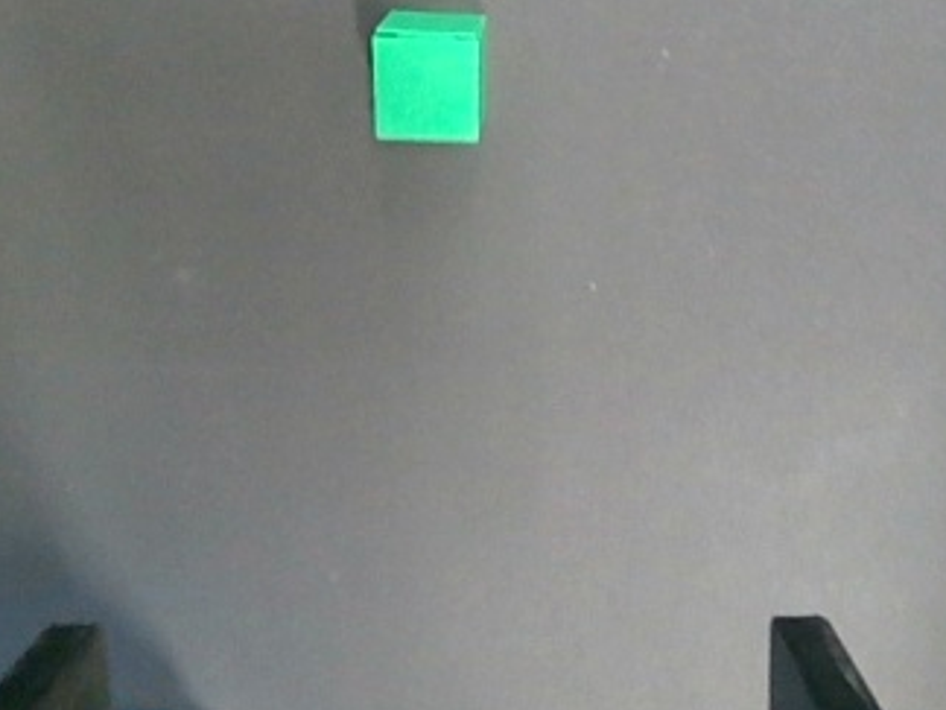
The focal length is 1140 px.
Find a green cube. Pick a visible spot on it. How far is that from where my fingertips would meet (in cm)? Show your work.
Where the fingertips would meet: pixel (443, 694), depth ≈ 16.4 cm
Green cube: pixel (430, 51), depth ≈ 37.6 cm
Forward = object depth − fingertip depth = 37.6 − 16.4 = 21.2 cm
Right of the fingertips ≈ -1.7 cm
Down from the fingertips ≈ -13.4 cm
Distance = √(forward² + right² + down²) = √(21.2² + (-1.7)² + (-13.4)²) = 25.1 cm
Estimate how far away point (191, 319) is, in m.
0.464
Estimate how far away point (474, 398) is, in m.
0.472
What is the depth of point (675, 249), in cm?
43.9
